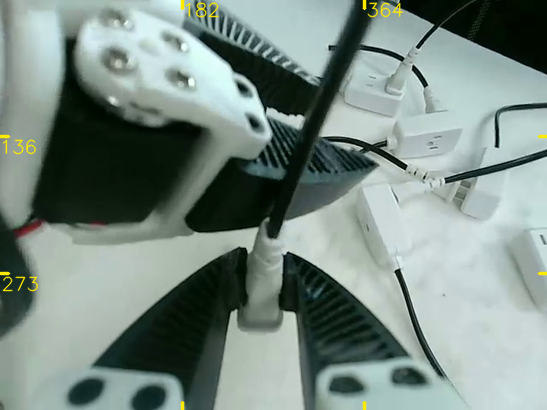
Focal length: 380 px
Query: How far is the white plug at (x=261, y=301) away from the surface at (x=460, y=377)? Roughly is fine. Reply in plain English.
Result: Around 0.16 m.
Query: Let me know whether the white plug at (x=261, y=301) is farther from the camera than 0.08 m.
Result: Yes.
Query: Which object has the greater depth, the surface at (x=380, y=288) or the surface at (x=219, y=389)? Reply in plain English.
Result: The surface at (x=380, y=288).
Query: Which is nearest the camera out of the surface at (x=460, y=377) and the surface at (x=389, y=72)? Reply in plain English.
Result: The surface at (x=460, y=377) is nearer.
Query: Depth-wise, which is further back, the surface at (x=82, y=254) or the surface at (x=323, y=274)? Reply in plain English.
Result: The surface at (x=82, y=254) is farther.
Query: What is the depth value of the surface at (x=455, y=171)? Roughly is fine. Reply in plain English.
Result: That's 0.31 m.
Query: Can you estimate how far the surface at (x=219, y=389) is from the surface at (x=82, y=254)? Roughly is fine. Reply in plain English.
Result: 0.13 m or so.
